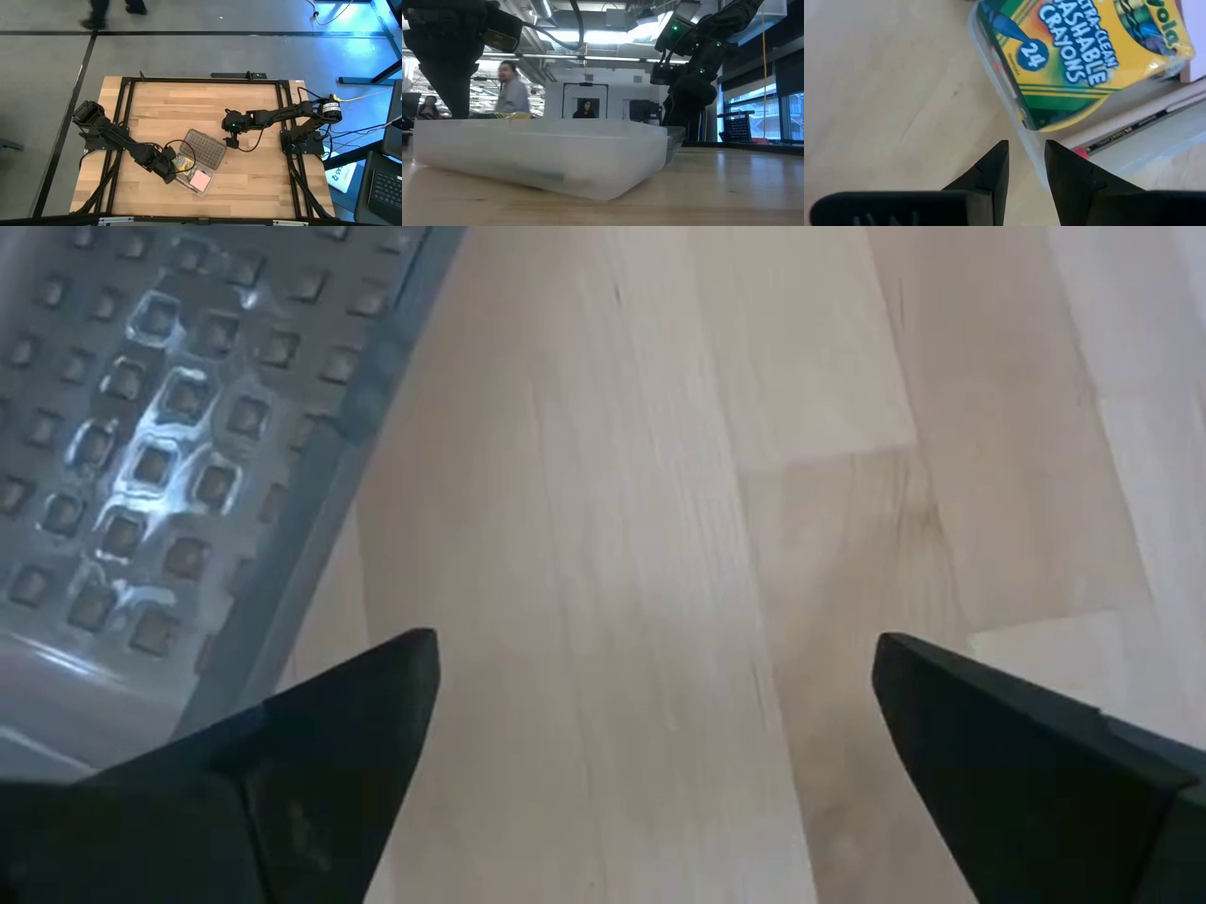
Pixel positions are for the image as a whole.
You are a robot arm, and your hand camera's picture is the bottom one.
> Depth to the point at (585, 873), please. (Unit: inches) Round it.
Approximately 5 in.
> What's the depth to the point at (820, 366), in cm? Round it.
Approximately 16 cm.
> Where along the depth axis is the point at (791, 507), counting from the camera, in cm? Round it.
Approximately 15 cm.
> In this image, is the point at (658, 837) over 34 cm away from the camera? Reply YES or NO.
NO.
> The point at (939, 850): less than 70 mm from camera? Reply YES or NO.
NO.
